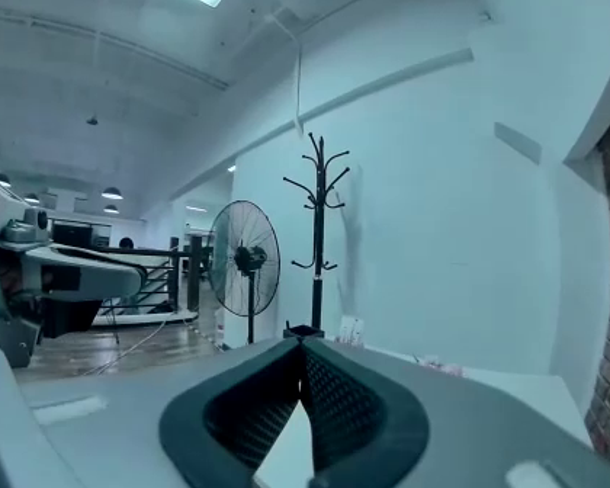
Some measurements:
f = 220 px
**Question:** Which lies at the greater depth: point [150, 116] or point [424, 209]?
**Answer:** point [150, 116]

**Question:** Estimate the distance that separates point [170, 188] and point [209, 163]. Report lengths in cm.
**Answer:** approx. 179 centimeters

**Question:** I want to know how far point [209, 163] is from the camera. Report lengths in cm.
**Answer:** approx. 250 centimeters

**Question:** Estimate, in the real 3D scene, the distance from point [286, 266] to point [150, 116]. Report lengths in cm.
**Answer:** approx. 374 centimeters

